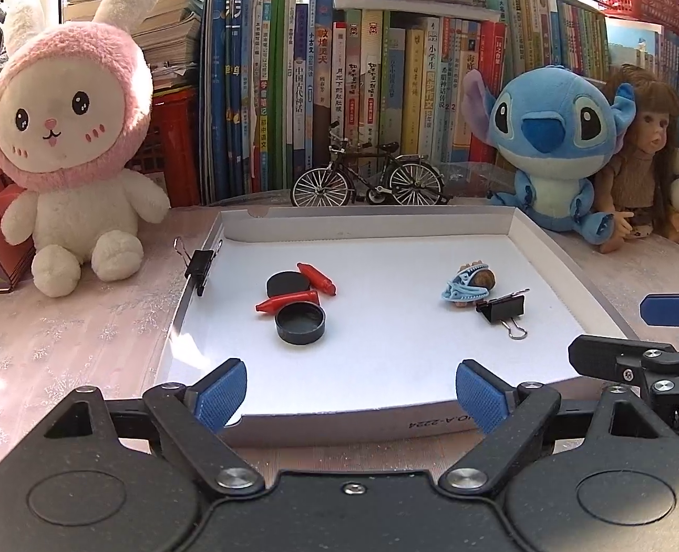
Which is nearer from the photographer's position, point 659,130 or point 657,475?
point 657,475

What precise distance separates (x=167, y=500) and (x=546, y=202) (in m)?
0.442

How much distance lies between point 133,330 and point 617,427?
28.9 centimetres

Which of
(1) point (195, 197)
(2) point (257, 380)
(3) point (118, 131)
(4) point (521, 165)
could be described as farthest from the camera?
(1) point (195, 197)

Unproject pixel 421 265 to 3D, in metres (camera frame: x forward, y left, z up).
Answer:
(0.339, -0.072, 0.009)

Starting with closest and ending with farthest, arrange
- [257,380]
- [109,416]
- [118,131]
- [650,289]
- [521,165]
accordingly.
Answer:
[109,416], [257,380], [118,131], [650,289], [521,165]

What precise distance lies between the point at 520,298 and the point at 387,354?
11.3 cm

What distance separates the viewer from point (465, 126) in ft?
1.539

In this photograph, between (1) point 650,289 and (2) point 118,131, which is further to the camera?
(1) point 650,289

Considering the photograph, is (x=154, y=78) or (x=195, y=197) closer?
(x=154, y=78)

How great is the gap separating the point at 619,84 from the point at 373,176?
33.9 cm

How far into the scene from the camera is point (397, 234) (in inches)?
14.86

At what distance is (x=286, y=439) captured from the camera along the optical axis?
0.185m

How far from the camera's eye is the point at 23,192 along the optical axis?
0.272m

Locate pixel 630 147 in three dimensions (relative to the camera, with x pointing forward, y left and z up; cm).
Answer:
(37.1, -36.2, 15.9)

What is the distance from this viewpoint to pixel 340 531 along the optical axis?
49 millimetres

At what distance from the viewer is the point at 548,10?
404 millimetres

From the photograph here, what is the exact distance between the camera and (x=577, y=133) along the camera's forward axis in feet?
1.045

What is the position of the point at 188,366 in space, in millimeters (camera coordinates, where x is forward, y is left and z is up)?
(222, 92, -55)

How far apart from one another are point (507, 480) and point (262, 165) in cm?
43.9

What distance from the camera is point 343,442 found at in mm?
190

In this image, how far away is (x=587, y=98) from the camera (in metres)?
0.309

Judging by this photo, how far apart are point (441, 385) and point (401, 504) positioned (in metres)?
0.185
